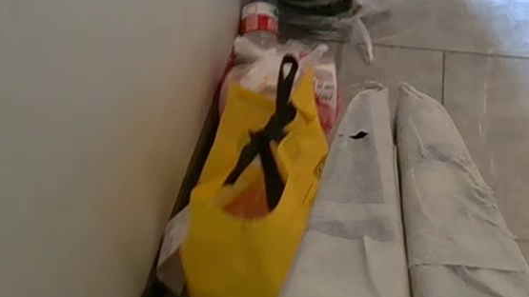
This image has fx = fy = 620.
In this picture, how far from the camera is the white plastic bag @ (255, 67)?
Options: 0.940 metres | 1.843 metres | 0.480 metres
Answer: 0.940 metres
